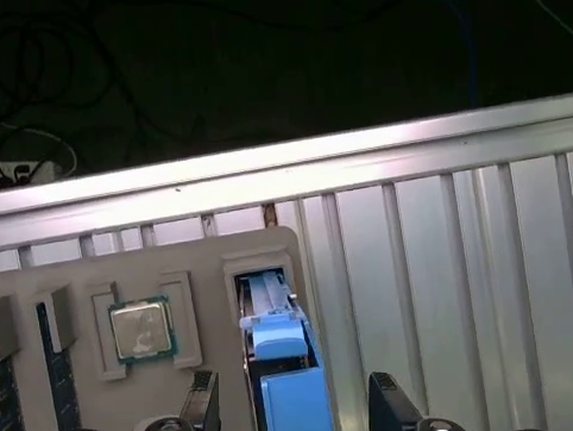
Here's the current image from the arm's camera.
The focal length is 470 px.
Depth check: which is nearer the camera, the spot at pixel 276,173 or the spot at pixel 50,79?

The spot at pixel 276,173

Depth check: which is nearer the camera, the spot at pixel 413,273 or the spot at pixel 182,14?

The spot at pixel 413,273

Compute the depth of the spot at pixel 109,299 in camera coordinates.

Around 28.2 centimetres

